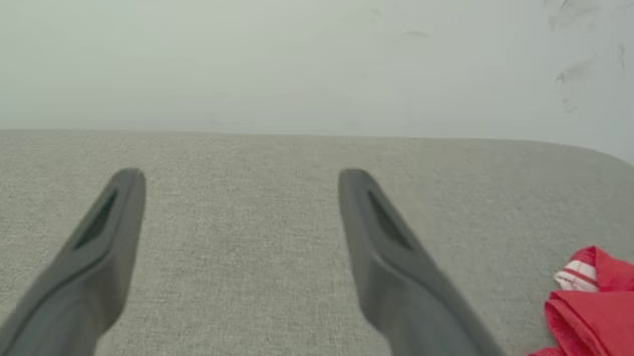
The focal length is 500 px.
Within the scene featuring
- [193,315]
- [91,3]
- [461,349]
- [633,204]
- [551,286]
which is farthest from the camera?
[91,3]

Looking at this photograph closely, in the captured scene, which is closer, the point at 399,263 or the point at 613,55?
the point at 399,263

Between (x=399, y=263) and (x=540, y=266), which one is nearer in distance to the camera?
(x=399, y=263)

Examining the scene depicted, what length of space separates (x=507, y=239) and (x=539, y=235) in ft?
0.088

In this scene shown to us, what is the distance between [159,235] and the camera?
1.204 feet

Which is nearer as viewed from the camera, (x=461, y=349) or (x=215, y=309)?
(x=461, y=349)

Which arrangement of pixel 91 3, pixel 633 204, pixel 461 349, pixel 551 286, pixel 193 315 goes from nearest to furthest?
pixel 461 349, pixel 193 315, pixel 551 286, pixel 633 204, pixel 91 3

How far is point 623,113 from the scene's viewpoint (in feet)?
2.353

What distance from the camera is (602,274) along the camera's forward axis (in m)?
0.348

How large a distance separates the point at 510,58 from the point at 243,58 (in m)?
0.349

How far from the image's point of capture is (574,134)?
2.399ft

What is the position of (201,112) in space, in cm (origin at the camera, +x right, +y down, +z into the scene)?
(-16.8, -9.6, 69.4)

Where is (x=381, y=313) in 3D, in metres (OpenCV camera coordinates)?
(0.011, 0.023, 0.087)

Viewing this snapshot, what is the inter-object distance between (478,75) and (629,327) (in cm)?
44.6

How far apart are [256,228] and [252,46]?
0.344 meters

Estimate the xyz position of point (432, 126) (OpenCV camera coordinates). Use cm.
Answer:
(16.0, -7.3, 71.7)

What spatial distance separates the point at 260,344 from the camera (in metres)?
0.294

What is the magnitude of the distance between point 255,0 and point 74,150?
299 millimetres

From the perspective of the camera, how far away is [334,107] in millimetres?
699

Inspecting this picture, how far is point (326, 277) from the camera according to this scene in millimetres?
345

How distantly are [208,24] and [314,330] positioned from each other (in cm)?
46.2

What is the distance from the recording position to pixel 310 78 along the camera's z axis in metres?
0.675

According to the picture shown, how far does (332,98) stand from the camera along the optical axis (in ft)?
2.266
